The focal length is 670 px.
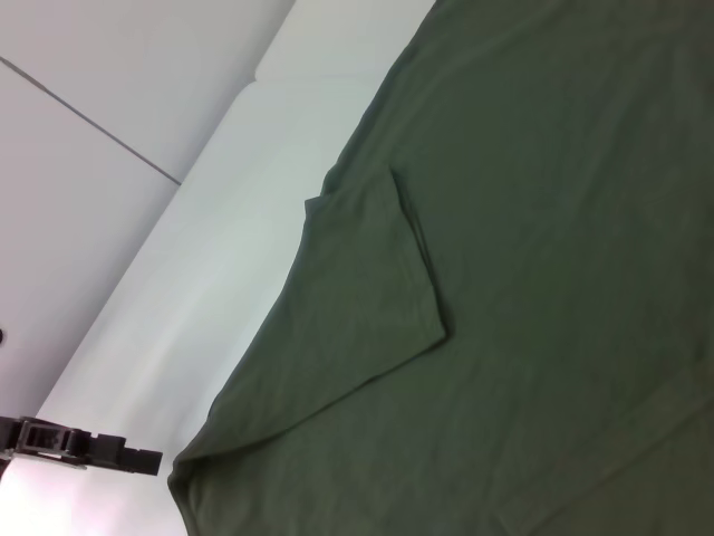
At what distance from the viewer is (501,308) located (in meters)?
0.404

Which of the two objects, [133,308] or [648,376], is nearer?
[648,376]

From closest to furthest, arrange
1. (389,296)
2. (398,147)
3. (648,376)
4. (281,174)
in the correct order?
(648,376) < (389,296) < (398,147) < (281,174)

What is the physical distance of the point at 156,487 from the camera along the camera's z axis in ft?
1.827

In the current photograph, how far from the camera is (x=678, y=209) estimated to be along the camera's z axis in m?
0.358

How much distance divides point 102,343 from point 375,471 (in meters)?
0.467

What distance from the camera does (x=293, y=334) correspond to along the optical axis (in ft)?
1.716

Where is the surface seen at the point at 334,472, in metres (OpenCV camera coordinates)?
(-0.018, 0.128, 0.430)

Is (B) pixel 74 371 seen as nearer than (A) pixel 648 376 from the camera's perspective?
No

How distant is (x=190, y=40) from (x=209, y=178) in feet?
0.577

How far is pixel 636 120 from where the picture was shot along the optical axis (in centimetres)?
40.6

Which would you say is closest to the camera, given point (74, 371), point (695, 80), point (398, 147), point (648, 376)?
point (648, 376)

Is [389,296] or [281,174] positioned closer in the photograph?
[389,296]

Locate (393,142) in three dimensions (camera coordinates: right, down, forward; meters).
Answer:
(0.025, -0.107, 0.566)

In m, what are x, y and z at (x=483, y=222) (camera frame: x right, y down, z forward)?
(0.080, -0.032, 0.450)

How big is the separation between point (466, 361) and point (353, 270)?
0.141 m

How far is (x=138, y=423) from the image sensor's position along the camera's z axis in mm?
624

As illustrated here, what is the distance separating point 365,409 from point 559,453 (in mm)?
141

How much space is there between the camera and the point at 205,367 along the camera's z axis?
594 millimetres

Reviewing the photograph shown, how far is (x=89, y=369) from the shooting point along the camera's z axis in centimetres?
75.3

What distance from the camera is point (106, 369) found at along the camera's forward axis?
0.725 meters

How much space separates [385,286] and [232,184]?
1.058 feet

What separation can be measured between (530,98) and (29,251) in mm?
583
